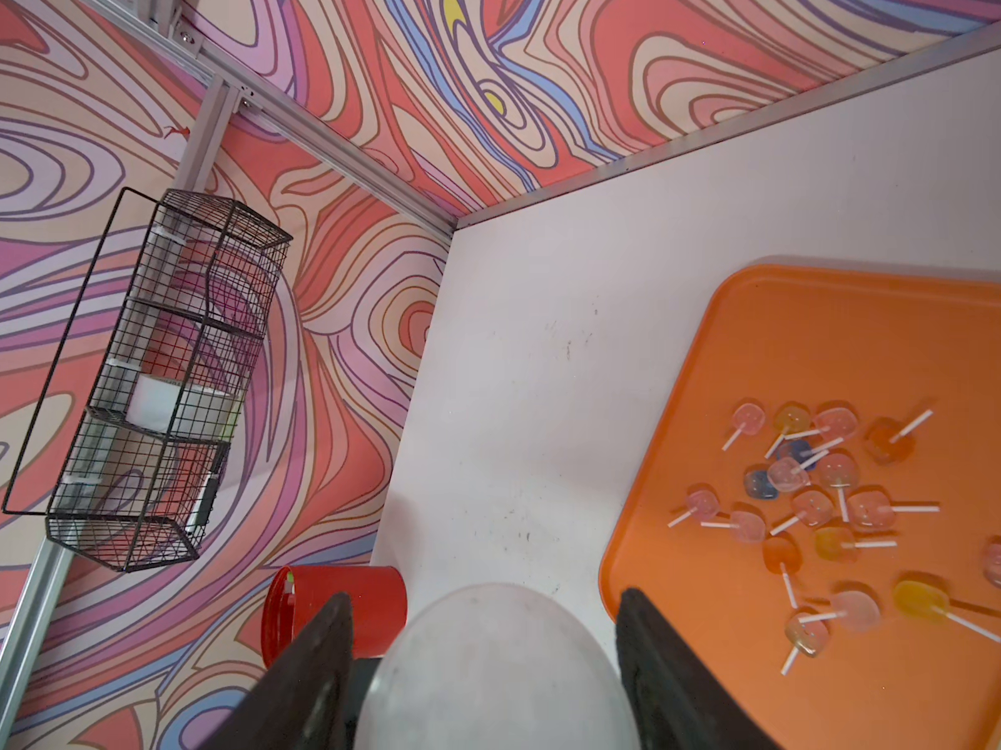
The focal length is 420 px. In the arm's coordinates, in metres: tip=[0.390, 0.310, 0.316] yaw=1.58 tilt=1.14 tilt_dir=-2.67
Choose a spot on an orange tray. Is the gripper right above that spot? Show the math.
Orange tray: pixel (851, 339)
Spot straight below the gripper: (491, 613)
Offset right in the image ~ 0.082 m
Offset up in the image ~ 0.167 m
Image right, in the arm's axes = (cos(yaw), sin(yaw)) = (cos(1.58), sin(1.58)) = (-0.009, 1.000)
Image up, in the arm's axes = (-sin(yaw), cos(yaw)) = (-1.000, -0.009)
Move = offset right * image right + offset up * image up = 0.082 * (-0.009, 1.000) + 0.167 * (-1.000, -0.009) = (-0.168, 0.080) m
Target = tip + move = (0.390, 0.310) + (-0.168, 0.080) = (0.222, 0.390) m
Length of the move = sqrt((-0.168)**2 + 0.080**2) = 0.186 m
Lined up (within 0.02 m)? 0.186 >= 0.02, so no
